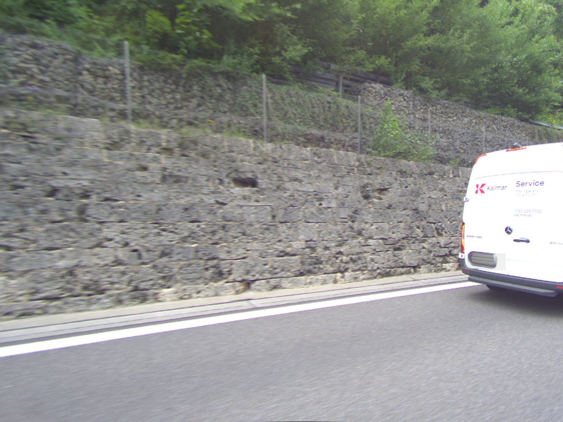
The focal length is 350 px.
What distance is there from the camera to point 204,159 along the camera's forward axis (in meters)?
6.35

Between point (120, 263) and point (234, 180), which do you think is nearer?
point (120, 263)

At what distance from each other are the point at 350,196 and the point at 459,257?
3068mm

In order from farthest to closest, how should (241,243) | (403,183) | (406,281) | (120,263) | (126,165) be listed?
(403,183) → (406,281) → (241,243) → (126,165) → (120,263)

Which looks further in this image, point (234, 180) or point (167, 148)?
point (234, 180)

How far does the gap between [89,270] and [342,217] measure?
4.70m

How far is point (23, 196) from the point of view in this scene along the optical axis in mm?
5090

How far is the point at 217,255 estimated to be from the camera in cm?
602

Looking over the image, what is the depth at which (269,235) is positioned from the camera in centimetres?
656

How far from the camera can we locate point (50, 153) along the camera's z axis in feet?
17.5

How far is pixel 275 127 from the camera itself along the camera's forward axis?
25.5 feet

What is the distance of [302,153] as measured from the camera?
24.0 ft

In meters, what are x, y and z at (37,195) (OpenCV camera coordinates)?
(-3.41, -0.21, 5.12)

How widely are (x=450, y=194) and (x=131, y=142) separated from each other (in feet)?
16.9

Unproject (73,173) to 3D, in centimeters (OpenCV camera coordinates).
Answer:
(-309, -54, 541)

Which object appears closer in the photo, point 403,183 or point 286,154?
point 286,154

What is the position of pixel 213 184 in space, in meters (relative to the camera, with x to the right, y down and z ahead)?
(-1.20, -0.45, 6.30)

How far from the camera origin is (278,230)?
6602 mm

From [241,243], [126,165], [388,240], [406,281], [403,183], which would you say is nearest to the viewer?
[126,165]

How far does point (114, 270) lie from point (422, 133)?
9.44m

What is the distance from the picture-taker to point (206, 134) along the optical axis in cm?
647

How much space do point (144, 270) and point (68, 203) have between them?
4.63ft

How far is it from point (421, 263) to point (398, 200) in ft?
9.89
